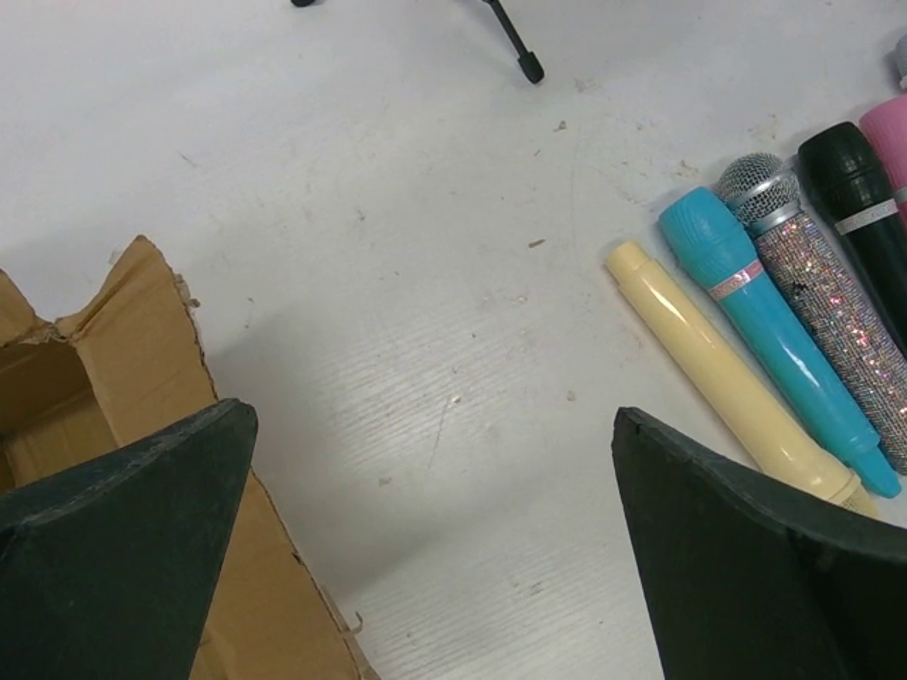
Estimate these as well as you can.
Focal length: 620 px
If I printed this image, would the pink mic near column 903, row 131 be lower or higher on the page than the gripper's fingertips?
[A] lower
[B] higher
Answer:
B
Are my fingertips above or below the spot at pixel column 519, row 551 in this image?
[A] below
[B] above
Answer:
B
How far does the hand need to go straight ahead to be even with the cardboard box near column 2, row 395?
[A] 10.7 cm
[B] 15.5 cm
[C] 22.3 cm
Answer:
A
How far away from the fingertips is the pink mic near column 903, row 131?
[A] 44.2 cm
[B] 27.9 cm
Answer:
A
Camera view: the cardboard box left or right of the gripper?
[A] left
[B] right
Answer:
A
